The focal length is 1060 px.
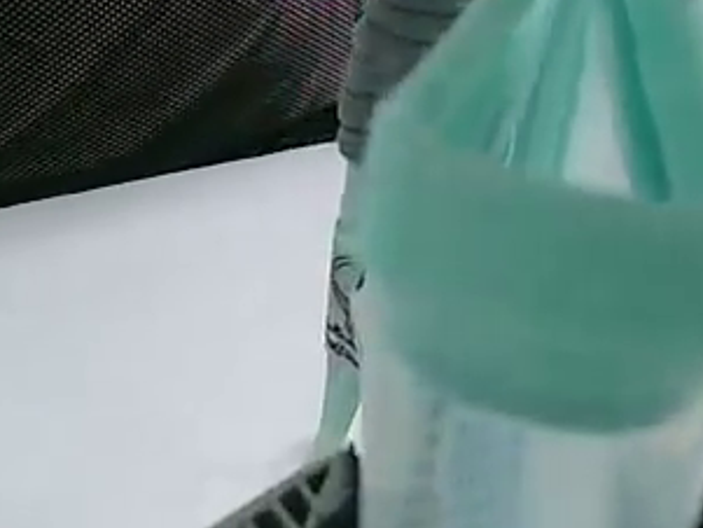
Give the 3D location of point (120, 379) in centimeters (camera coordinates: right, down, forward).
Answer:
(-6.5, 3.3, 30.4)

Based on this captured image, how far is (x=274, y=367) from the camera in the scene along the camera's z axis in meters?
0.31

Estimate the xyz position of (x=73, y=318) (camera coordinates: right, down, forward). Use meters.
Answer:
(-0.083, 0.016, 0.321)

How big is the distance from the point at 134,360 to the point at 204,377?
0.070 feet

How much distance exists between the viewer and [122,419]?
0.29 meters

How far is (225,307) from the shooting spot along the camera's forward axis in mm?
325

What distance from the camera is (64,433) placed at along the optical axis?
0.29 metres

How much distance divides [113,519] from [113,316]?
0.07m

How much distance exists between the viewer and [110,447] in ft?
0.94

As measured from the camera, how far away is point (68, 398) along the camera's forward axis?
300 millimetres

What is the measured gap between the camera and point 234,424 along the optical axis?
0.963 feet

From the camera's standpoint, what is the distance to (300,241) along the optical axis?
34.7 cm

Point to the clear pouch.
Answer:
(552, 293)
